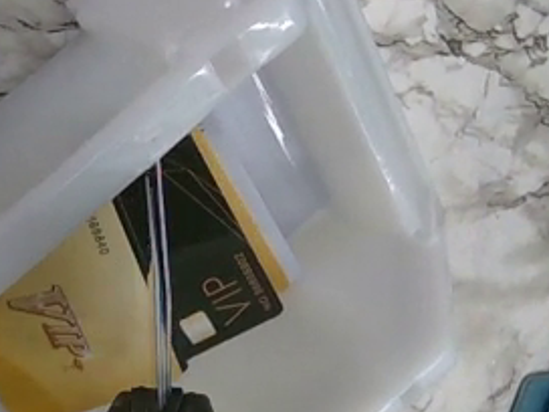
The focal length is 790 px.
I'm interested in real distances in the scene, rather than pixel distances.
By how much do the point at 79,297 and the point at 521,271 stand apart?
21.3 centimetres

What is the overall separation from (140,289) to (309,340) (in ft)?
0.178

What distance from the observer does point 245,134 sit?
0.245 metres

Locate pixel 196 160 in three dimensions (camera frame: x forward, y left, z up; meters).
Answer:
(0.212, 0.021, 0.012)

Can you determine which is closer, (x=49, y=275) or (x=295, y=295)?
(x=49, y=275)

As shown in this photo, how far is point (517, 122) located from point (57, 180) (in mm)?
223

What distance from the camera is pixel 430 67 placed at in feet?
0.935

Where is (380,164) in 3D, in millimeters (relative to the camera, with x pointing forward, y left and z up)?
(232, -30, 11)

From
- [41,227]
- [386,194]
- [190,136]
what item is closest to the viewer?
[41,227]

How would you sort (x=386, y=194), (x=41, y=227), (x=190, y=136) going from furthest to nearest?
(x=386, y=194), (x=190, y=136), (x=41, y=227)

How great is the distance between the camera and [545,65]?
0.315m

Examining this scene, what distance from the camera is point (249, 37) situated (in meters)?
0.151

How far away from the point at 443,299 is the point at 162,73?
4.79 inches

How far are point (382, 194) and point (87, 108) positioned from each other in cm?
10.7

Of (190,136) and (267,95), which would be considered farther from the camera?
(267,95)

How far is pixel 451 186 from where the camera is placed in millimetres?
312

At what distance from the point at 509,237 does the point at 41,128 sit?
0.229m

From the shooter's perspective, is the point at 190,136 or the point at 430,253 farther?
the point at 430,253

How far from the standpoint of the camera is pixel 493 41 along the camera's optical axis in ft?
0.974

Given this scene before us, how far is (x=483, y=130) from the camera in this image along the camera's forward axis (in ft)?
1.019

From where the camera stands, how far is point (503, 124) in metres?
0.315

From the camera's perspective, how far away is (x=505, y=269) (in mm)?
350

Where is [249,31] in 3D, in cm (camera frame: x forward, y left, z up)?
(15.1, 0.5, 3.2)
